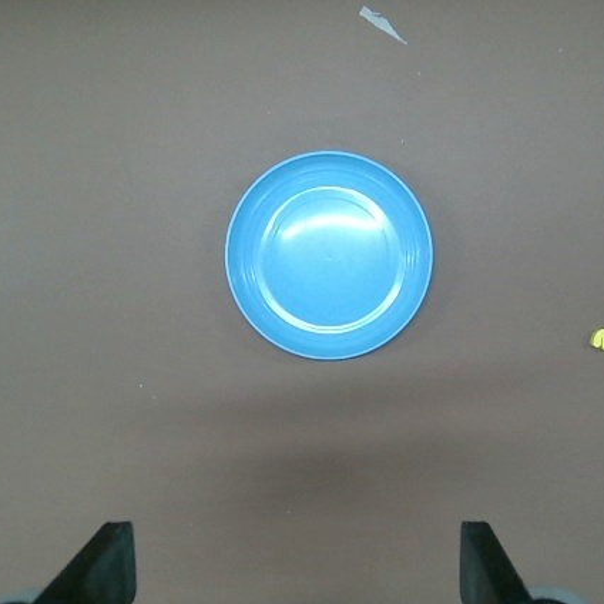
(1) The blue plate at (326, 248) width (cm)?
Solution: ~19.6 centimetres
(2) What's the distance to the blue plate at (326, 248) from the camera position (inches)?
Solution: ~21.3 inches
